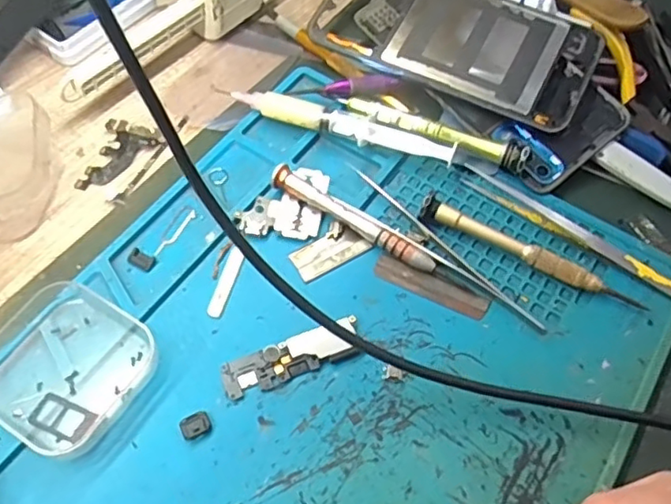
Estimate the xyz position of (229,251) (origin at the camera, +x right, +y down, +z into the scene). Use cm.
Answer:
(-5.3, 0.0, 30.0)

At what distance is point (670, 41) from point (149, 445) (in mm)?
391

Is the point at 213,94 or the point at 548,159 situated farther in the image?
the point at 213,94

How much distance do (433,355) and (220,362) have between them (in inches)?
3.82

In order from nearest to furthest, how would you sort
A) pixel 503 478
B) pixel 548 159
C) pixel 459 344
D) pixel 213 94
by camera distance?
pixel 503 478, pixel 459 344, pixel 548 159, pixel 213 94

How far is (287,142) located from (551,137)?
5.68 inches

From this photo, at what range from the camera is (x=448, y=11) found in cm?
35.8

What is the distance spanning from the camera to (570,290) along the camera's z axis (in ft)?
0.958

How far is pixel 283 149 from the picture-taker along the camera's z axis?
1.095 ft

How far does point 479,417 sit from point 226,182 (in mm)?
173

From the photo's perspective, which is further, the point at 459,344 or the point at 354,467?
the point at 459,344

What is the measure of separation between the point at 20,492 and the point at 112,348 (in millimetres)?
65

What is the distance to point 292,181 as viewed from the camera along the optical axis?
0.310m

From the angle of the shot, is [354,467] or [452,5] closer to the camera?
[354,467]

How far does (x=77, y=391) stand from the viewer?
0.257m

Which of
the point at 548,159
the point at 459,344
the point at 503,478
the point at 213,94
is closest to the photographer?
the point at 503,478

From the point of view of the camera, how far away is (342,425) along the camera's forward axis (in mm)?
258

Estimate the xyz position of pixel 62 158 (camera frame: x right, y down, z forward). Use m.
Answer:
(-0.151, -0.052, 0.334)

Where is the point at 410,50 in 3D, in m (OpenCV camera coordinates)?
(0.044, -0.118, 0.351)

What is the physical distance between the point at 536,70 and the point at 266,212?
0.171 m

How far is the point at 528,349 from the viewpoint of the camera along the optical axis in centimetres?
27.8

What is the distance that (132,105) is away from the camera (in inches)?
13.96

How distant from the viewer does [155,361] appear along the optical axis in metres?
0.267
